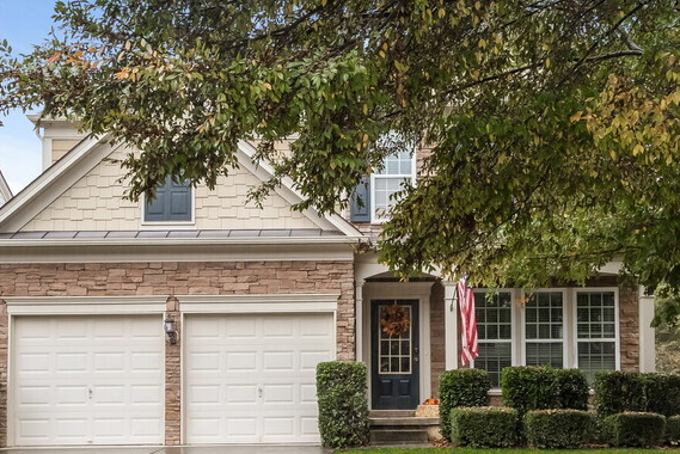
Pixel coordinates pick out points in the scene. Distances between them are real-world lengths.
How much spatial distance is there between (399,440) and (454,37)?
8.75 metres

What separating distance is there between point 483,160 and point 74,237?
8.76 meters

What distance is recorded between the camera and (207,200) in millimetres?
16069

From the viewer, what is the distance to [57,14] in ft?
26.3

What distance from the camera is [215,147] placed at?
747cm

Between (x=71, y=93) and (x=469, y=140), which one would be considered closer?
(x=71, y=93)

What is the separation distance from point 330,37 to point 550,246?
506cm

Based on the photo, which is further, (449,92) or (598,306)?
(598,306)

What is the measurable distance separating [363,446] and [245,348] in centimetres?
269

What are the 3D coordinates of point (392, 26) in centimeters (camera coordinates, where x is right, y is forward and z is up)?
(43, 781, 166)

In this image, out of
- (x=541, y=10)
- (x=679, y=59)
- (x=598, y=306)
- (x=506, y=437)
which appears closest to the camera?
(x=679, y=59)

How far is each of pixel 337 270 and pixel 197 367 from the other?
2.85m

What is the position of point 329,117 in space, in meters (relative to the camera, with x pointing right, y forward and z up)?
(-0.08, 7.43, 0.86)

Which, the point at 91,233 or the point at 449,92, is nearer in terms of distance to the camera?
the point at 449,92

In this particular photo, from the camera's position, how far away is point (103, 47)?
25.8 ft

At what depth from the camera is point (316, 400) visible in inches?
623

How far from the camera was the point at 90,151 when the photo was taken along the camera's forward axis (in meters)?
15.7

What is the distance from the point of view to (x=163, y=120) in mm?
7965

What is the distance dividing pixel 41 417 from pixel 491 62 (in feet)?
33.4

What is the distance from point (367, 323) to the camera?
58.8 feet

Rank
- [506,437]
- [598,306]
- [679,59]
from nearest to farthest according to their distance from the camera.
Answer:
[679,59], [506,437], [598,306]

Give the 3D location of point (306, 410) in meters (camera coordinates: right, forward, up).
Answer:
(-0.56, 15.79, -3.06)

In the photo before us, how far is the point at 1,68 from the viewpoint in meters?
7.72
